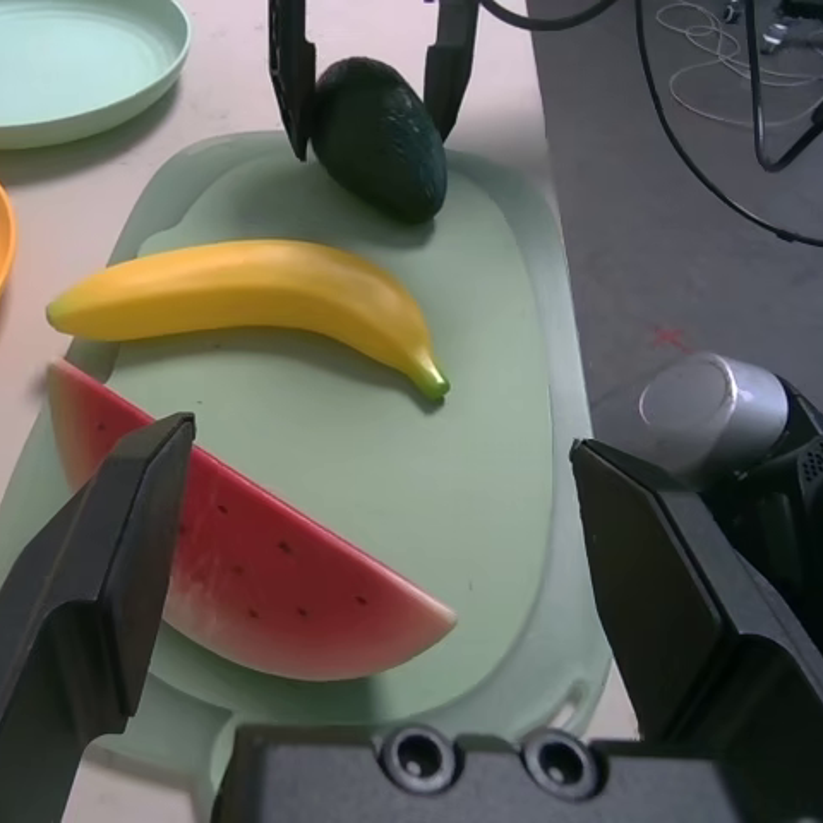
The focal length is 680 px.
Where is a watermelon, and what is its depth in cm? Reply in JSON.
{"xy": [268, 590], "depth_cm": 17.3}
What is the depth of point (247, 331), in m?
0.28
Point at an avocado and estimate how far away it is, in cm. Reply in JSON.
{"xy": [374, 136], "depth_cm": 32.2}
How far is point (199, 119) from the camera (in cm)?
38.5
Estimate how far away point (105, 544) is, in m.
0.09
